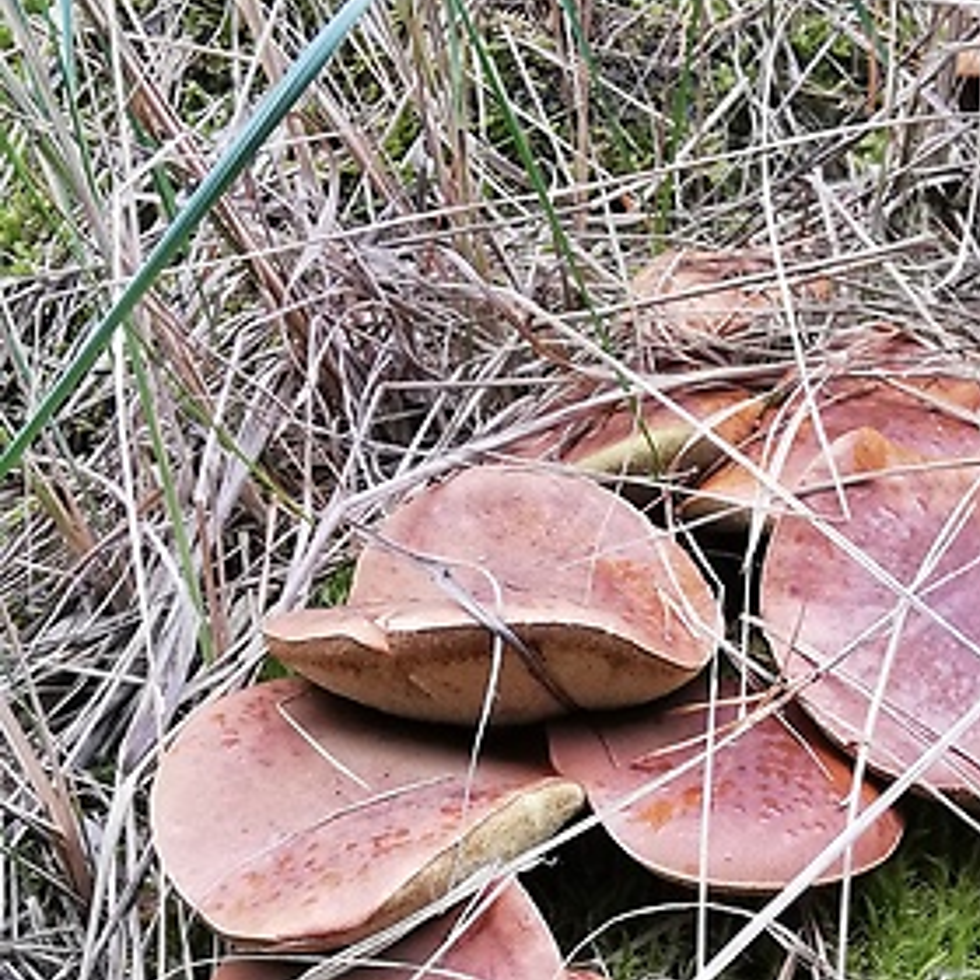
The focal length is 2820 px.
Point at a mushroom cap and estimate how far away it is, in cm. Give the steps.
Location: (509, 603)
Edge pixels: (264, 628), (708, 586)
Apparent span = √((708 - 264)² + (628 - 586)²) = 446 px
Real span ≈ 6.9 cm
Distance from the camera = focal length · real span / apparent span = 2820 · 6.9 / 446 = 43.6 cm
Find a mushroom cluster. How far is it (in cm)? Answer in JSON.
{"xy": [638, 733], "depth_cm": 44.5}
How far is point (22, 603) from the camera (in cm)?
50.4
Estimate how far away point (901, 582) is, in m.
0.454
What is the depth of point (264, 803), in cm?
43.1
